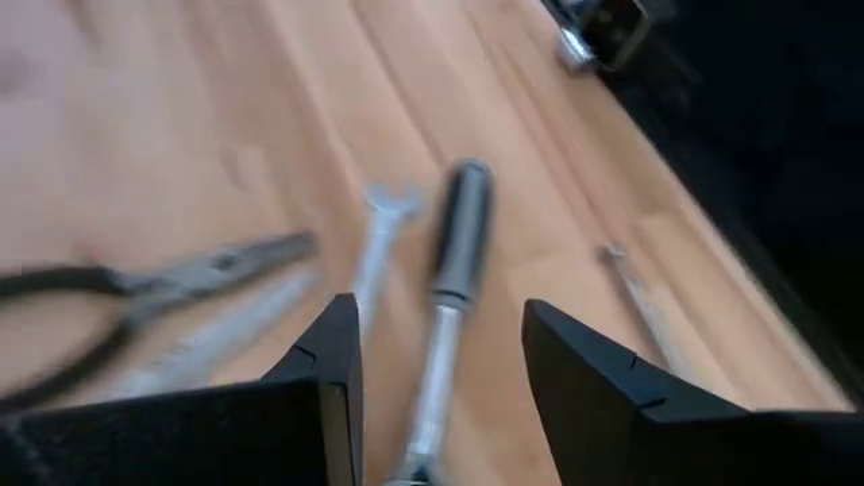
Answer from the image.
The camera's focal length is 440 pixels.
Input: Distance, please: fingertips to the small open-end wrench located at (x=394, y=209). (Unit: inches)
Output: approximately 4.9 inches
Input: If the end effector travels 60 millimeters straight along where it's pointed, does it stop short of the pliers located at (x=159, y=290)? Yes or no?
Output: yes
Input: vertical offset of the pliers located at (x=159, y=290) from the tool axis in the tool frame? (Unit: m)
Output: down by 0.026 meters
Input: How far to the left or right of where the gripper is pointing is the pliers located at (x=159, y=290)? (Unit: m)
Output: left by 0.129 meters
